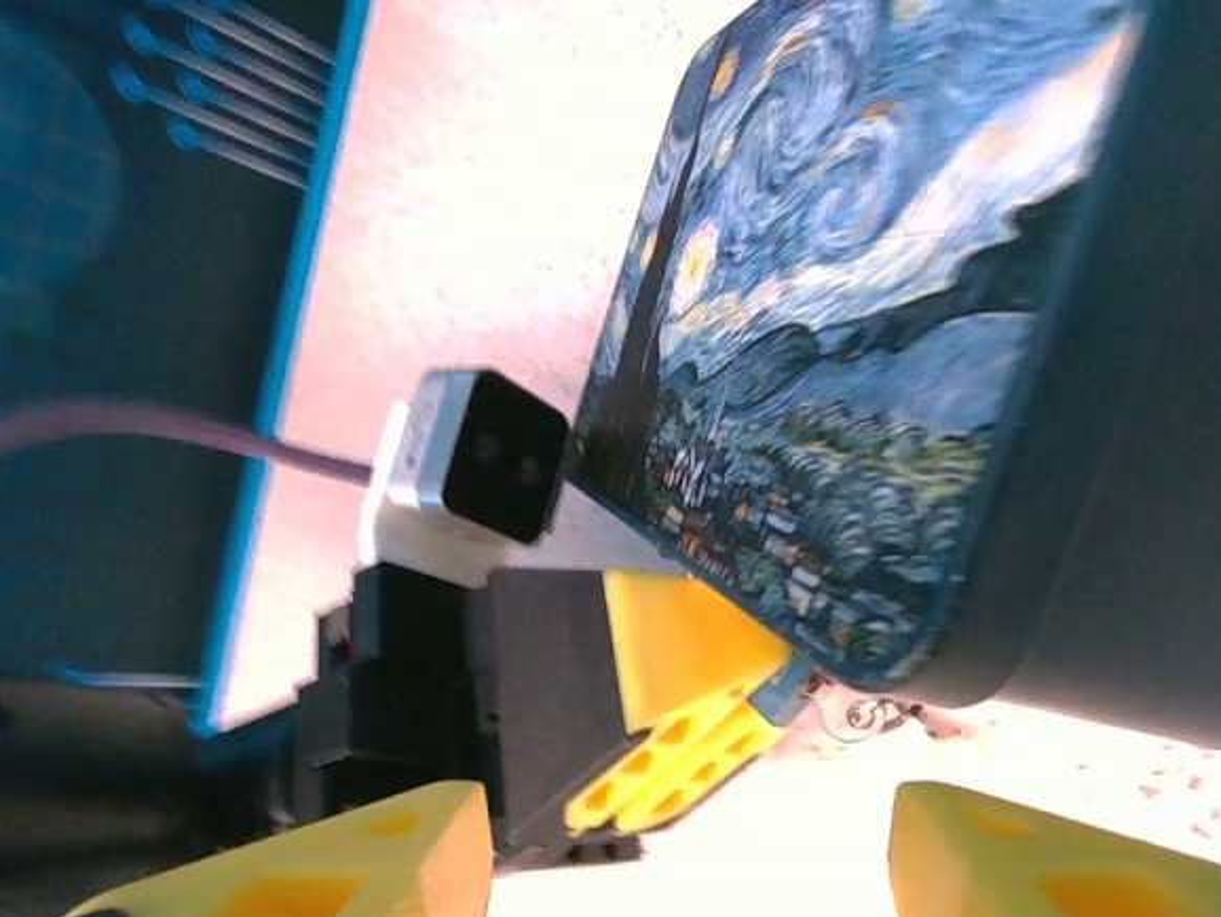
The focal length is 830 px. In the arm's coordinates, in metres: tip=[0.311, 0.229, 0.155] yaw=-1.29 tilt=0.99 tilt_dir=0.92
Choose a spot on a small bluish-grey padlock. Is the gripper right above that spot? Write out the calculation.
Small bluish-grey padlock: at (784, 689)
Going straight down, the gripper lands at: (1103, 781)
Gap right in the image ≈ -0.036 m
Gap up in the image ≈ 0.021 m
Image right, in the arm's axes = (cos(yaw), sin(yaw)) = (cos(-1.29), sin(-1.29)) = (0.277, -0.961)
Image up, in the arm's axes = (-sin(yaw), cos(yaw)) = (0.961, 0.277)
Move = gap right * image right + gap up * image up = -0.036 * (0.277, -0.961) + 0.021 * (0.961, 0.277) = (0.010, 0.040) m
New position = tip + move = (0.311, 0.229) + (0.010, 0.040) = (0.321, 0.269) m
Length of the move = sqrt(0.010^2 + 0.040^2) = 0.041 m
Lined up (within 0.02 m)? 0.041 >= 0.02, so no
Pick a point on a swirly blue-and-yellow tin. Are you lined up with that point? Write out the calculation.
Swirly blue-and-yellow tin: at (886, 317)
Going straight down, the gripper lands at: (1103, 781)
Gap right in the image ≈ 0.018 m (measured parallel to the ground, though from here the point appears left of the landing spot)
Gap up in the image ≈ 0.066 m
Image right, in the arm's axes = (cos(yaw), sin(yaw)) = (cos(-1.29), sin(-1.29)) = (0.277, -0.961)
Image up, in the arm's axes = (-sin(yaw), cos(yaw)) = (0.961, 0.277)
Move = gap right * image right + gap up * image up = 0.018 * (0.277, -0.961) + 0.066 * (0.961, 0.277) = (0.068, 0.001) m
New position = tip + move = (0.311, 0.229) + (0.068, 0.001) = (0.379, 0.230) m
Length of the move = sqrt(0.068^2 + 0.001^2) = 0.068 m
Lined up (within 0.02 m)? 0.068 >= 0.02, so no
